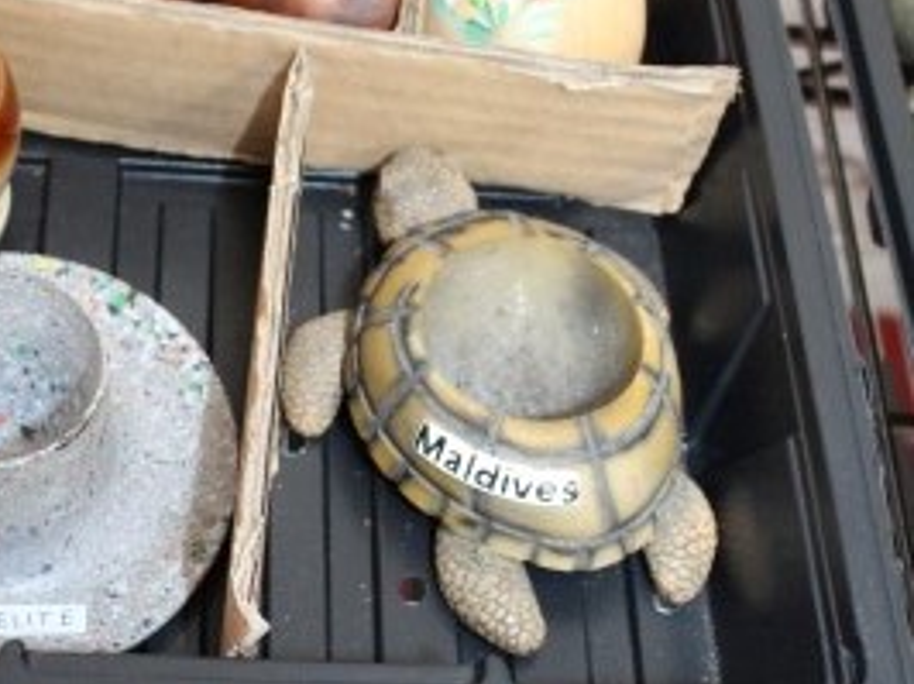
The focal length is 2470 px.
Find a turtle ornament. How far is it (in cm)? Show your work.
Pixel: (510, 400)
Edges: (376, 187), (664, 603)
Span in the image = √((664 − 376)² + (603 − 187)²) = 506 px
Actual span ≈ 10.4 cm
Distance from the camera = focal length × actual span ÷ span in the image = 2470 × 10.4 ÷ 506 = 50.8 cm
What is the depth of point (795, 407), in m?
0.51
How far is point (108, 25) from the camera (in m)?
0.54
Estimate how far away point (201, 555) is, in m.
0.50
